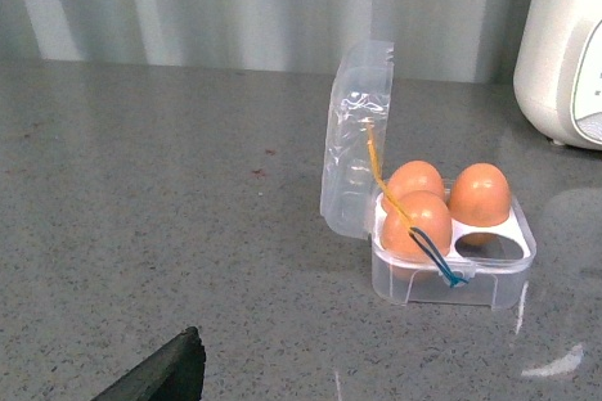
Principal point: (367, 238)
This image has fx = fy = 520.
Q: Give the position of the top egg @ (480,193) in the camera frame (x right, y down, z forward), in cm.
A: (7.1, -2.9, 32.2)
